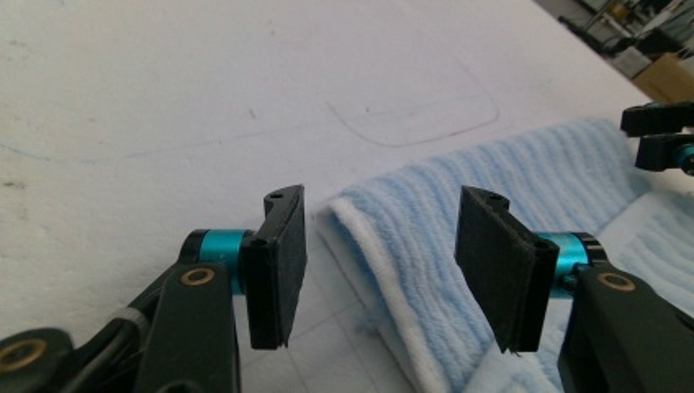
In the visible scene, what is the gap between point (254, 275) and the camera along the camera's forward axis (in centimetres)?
6.9

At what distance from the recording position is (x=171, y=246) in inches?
4.37

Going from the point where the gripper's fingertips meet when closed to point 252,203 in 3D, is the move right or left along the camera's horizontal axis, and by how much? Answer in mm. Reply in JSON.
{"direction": "left", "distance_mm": 45}

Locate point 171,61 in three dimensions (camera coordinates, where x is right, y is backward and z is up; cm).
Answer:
(-7.9, -15.8, 6.1)

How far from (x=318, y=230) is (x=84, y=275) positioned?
7.3cm

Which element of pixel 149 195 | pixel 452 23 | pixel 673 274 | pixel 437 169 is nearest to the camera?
pixel 149 195

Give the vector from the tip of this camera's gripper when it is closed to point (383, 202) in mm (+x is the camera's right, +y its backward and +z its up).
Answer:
(5, -31, 5)

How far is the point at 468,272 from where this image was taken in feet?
0.32

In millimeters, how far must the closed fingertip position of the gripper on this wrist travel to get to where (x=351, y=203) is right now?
31

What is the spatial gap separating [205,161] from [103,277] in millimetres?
53

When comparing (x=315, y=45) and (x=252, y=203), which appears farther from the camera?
(x=315, y=45)

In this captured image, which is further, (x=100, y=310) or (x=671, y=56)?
(x=671, y=56)

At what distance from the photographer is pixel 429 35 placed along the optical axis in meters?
0.29

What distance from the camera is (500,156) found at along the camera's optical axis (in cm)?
20.9

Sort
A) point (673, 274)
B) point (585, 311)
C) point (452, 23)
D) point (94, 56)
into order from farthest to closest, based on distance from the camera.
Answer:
point (452, 23) > point (673, 274) > point (94, 56) > point (585, 311)

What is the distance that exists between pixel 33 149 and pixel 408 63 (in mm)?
211

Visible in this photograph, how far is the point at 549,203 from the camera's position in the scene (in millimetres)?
208

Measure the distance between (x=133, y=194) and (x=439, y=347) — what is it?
4.59 inches

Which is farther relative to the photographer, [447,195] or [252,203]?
[447,195]

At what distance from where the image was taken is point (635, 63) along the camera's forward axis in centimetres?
275.9

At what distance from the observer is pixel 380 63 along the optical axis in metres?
0.23

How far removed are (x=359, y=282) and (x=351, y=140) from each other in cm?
7.4

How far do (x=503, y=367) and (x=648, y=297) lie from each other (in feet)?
0.24

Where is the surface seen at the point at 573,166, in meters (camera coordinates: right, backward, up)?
(0.155, -0.242, 0.021)

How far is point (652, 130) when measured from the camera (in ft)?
0.87

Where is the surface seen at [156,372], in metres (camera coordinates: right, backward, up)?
(-0.026, -0.047, -0.024)

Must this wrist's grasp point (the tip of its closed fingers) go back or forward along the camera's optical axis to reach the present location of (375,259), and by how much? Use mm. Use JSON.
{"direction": "forward", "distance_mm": 18}
